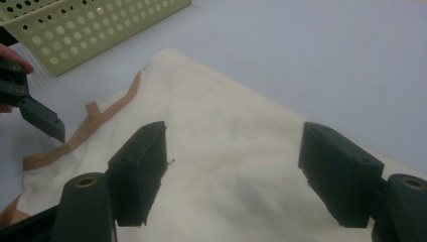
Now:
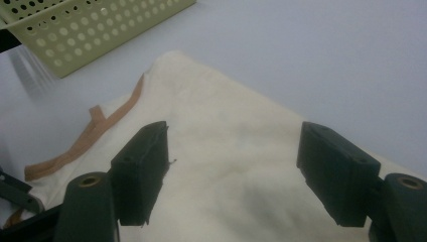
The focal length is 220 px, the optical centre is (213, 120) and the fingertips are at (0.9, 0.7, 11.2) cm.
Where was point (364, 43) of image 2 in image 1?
[357, 44]
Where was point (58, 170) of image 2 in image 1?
[56, 161]
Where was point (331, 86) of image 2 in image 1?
[325, 84]
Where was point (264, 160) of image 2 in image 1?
[257, 152]
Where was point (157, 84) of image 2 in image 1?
[153, 80]
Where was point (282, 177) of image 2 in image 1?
[273, 168]
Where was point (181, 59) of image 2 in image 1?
[176, 57]
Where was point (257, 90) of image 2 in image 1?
[251, 87]
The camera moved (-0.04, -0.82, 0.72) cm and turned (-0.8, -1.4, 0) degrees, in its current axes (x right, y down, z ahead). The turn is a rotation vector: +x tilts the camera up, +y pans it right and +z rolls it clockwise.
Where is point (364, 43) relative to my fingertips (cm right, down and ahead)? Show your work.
In image 1: (357, 44)
Lens distortion: small
Without the rotation = (357, 44) rotated by (0.8, 1.4, 0) degrees = (366, 39)
Parallax in y = 39 - 43 = -4 px, too small to triangulate
Depth by eye ≈ 24.4 cm
Right of the camera ≈ 16.9 cm
Down from the camera ≈ -8.7 cm
From the fingertips = (right, down, depth) - fingertips = (16.9, -8.7, 24.4) - (0.9, 0.7, 11.2) = (16.0, -9.4, 13.2) cm
Would closing now pinch that exact spot? no
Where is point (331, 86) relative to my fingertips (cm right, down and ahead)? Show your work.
In image 1: (325, 84)
Lens distortion: small
Without the rotation = (325, 84) rotated by (0.8, 1.4, 0) degrees = (332, 80)
Parallax in y = 80 - 86 = -6 px, too small to triangulate
Depth by eye ≈ 21.1 cm
Right of the camera ≈ 11.5 cm
Down from the camera ≈ -3.4 cm
From the fingertips = (right, down, depth) - fingertips = (11.5, -3.4, 21.1) - (0.9, 0.7, 11.2) = (10.6, -4.1, 9.9) cm
Would closing now pinch that exact spot? no
